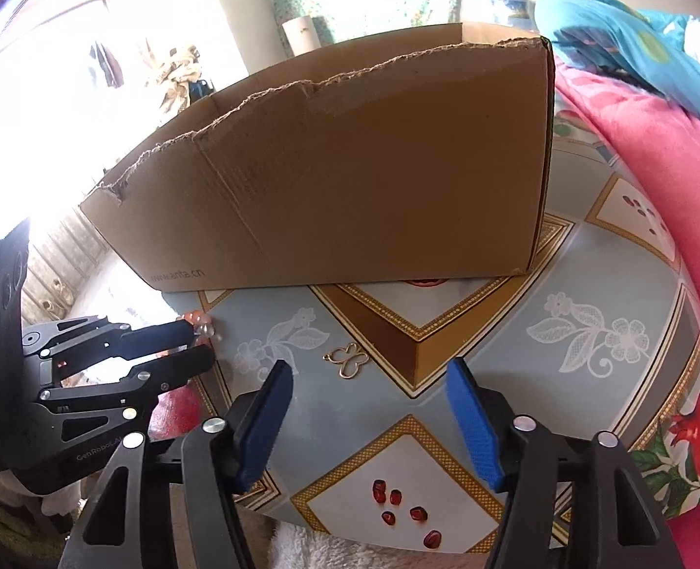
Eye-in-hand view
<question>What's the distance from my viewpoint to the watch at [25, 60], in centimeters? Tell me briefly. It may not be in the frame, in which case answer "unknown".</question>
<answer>unknown</answer>
<question>How far away does the charm at [348, 361] sit from the point where this was shot, in centimeters? Tell me briefly. It may not be in the frame, in which case answer "unknown".</question>
<answer>Close to 15.7 cm.</answer>
<question>Give the 3D distance separating the surface at [552, 267] and the surface at [452, 109]. [centimeters] Tell me briefly.</question>
<answer>Around 10.8 cm.</answer>
<question>What depth would a depth sensor at the camera report for the box at [365, 176], in centimeters? Tell me briefly. It may not be in the frame, in which case answer "unknown".</question>
<answer>I'd say 12.0 cm.</answer>
